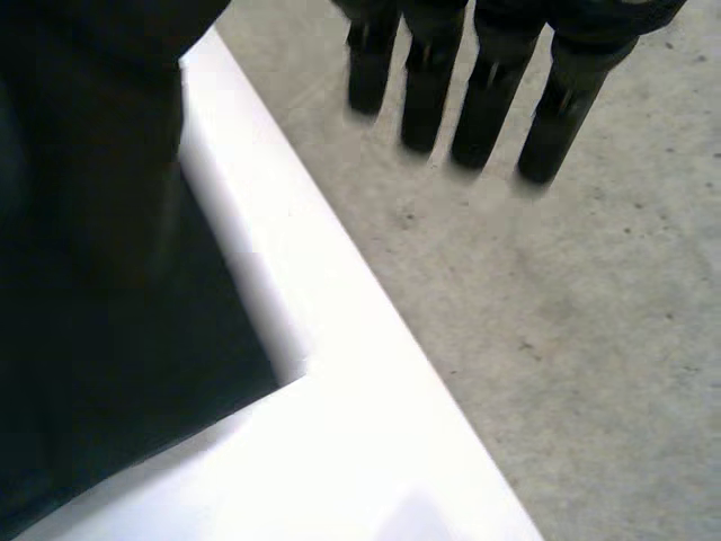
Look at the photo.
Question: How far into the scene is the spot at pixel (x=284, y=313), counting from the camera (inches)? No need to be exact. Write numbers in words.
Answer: Twelve inches.

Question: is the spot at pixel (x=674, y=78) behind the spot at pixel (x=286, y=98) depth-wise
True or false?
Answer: False.

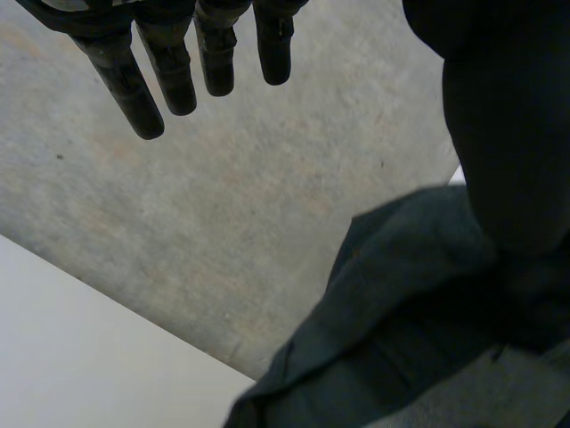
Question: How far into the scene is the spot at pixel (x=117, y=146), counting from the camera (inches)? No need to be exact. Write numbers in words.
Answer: Eighteen inches.

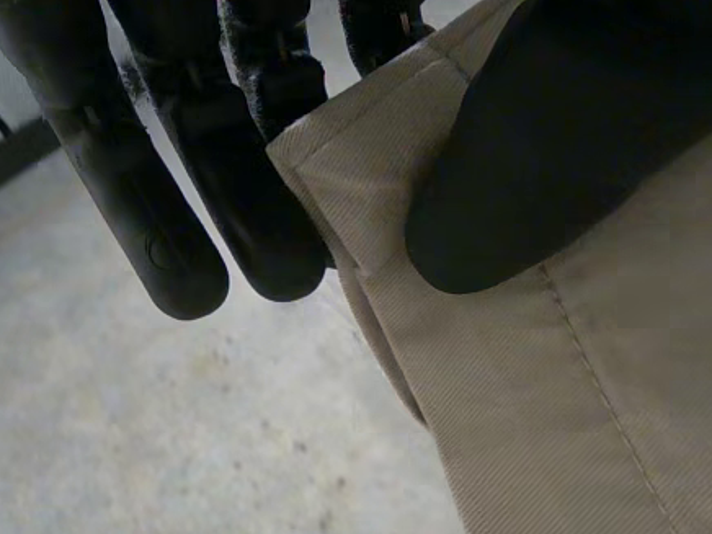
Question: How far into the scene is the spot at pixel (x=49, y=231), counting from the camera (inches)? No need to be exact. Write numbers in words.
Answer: Forty-three inches.

